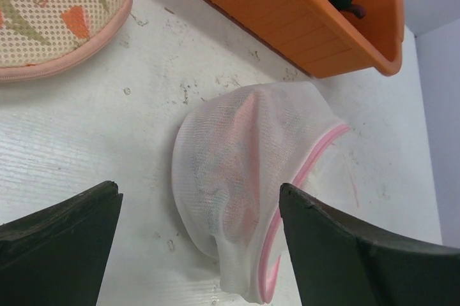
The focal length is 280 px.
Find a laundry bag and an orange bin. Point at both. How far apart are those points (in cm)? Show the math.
Laundry bag: at (255, 137), depth ≈ 21.5 cm
Orange bin: at (335, 44), depth ≈ 31.9 cm
Gap in the image plane ≈ 16.1 cm
Depth gap = 31.9 - 21.5 = 10.4 cm
Straight-line distance = sqrt(gap in the image plane^2 + depth gap^2) = sqrt(16.1^2 + 10.4^2) = 19.2 cm
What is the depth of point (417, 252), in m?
0.05
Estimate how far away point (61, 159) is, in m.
0.21
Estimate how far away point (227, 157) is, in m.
0.22
